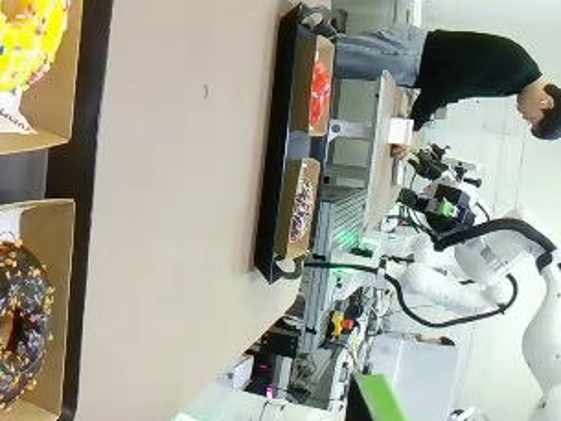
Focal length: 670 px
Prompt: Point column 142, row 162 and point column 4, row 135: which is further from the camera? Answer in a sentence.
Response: Point column 142, row 162 is further.

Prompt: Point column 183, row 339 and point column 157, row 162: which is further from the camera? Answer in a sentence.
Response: Point column 183, row 339 is further.

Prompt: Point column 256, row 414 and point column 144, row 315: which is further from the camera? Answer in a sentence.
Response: Point column 256, row 414 is further.

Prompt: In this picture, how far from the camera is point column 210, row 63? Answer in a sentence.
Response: Its depth is about 25.5 inches.

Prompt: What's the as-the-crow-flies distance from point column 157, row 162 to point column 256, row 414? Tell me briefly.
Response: Around 25.8 inches.

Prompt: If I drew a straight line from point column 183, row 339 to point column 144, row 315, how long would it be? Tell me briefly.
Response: 4.5 inches

